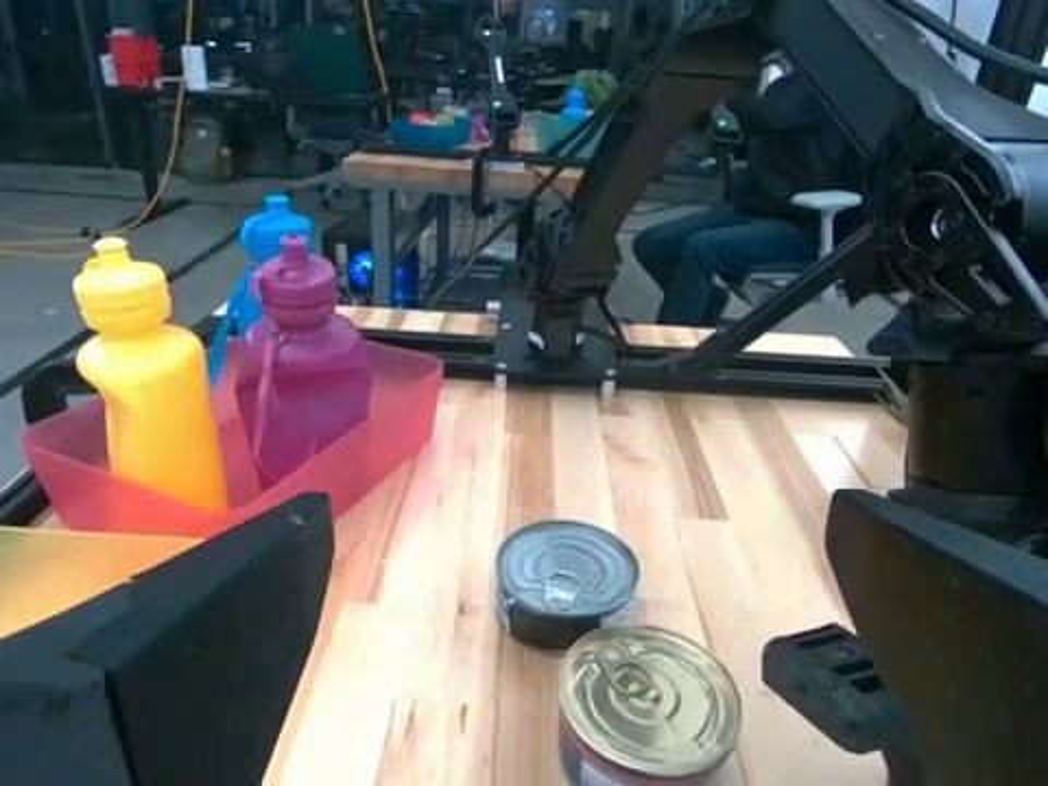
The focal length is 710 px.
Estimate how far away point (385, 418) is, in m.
0.52
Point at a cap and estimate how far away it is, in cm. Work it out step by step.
Position in the image: (118, 284)
Edges: (113, 239), (128, 329)
Size in the image = √((128 − 113)² + (329 − 239)²) = 91 px
Actual size ≈ 5.2 cm
Distance = focal length × actual size / size in the image = 710 × 5.2 / 91 = 40.6 cm
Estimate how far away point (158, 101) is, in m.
3.58
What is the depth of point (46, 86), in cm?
407.3
